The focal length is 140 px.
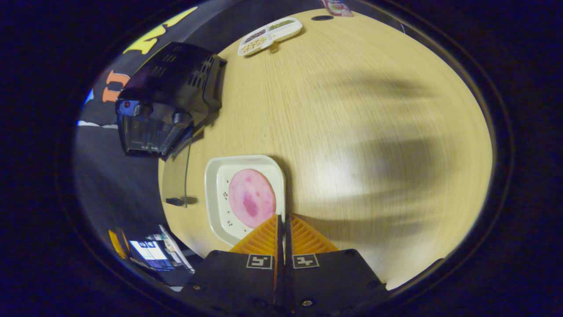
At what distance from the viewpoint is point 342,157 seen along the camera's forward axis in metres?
0.122

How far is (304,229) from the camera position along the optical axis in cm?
11.1

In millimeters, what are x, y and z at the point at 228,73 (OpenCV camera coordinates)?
(-127, -228, 245)

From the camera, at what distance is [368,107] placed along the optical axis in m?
0.109

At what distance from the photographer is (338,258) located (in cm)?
6.0

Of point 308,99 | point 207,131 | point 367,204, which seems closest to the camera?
point 367,204

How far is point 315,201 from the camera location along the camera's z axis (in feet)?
0.438

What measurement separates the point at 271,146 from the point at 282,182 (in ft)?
0.173

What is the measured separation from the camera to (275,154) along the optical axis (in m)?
0.161

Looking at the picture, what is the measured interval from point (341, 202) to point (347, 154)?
0.168 feet

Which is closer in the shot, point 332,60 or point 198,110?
point 332,60

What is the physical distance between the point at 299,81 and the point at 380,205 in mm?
178

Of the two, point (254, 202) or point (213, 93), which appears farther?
point (213, 93)

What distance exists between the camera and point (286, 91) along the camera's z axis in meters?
0.158

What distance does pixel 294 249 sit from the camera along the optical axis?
0.273 ft

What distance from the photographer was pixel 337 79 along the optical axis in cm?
12.5

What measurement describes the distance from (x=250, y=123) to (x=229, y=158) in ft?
0.206

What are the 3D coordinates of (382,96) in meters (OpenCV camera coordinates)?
(0.097, -0.073, 0.100)

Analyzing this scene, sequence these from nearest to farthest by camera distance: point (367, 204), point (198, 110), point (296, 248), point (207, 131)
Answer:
point (296, 248), point (367, 204), point (198, 110), point (207, 131)

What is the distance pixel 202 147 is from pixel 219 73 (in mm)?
212

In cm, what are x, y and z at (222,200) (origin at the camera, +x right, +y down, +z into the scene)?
(-9.8, 7.2, 20.6)

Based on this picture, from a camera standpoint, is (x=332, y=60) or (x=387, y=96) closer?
(x=387, y=96)

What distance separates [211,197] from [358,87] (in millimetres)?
269
